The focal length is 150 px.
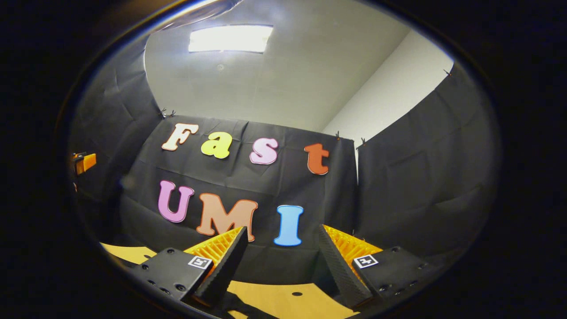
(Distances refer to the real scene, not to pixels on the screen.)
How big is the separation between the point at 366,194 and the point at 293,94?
60.20 inches

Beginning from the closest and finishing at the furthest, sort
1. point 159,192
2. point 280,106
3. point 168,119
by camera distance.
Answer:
point 159,192 → point 168,119 → point 280,106

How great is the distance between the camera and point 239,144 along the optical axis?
1.011 metres

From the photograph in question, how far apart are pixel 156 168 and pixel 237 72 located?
1496 millimetres

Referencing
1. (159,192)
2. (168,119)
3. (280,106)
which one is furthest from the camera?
(280,106)

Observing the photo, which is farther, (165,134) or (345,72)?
(345,72)

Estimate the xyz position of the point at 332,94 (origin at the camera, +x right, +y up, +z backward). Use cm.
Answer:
(67.6, 112.4, -150.6)

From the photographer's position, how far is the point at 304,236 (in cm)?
77.3

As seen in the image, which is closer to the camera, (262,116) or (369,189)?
(369,189)

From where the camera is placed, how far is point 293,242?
0.750 meters

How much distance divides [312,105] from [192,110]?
1863 millimetres

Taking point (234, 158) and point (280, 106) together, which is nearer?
point (234, 158)

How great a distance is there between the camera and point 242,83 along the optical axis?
4.828 feet

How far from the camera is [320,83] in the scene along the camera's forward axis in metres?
1.384

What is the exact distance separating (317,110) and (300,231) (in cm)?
173.2

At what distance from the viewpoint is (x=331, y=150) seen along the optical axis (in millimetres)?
1074

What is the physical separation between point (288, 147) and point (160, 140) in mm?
1017

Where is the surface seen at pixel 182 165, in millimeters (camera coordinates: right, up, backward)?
(-689, 68, -885)

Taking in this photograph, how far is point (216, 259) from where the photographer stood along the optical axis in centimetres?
7.9

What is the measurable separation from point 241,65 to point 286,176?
5.144ft

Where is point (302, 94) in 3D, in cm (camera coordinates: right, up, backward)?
(29.5, 111.6, -157.0)

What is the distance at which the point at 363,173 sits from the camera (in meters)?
0.988
